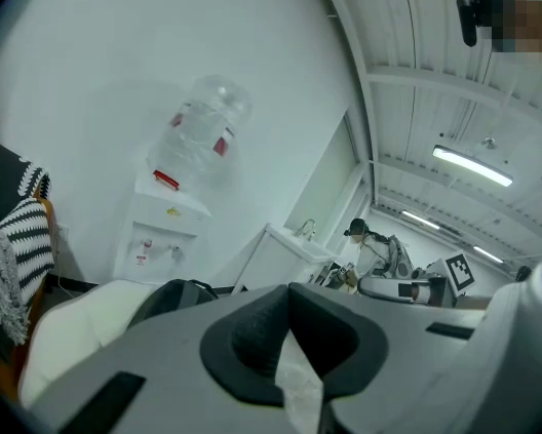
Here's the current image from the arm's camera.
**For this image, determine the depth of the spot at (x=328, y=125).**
It's 1.42 metres away.

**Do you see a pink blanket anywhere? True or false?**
False.

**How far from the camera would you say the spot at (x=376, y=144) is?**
About 2.24 metres from the camera.

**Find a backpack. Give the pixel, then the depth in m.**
(x=169, y=300), 0.46 metres

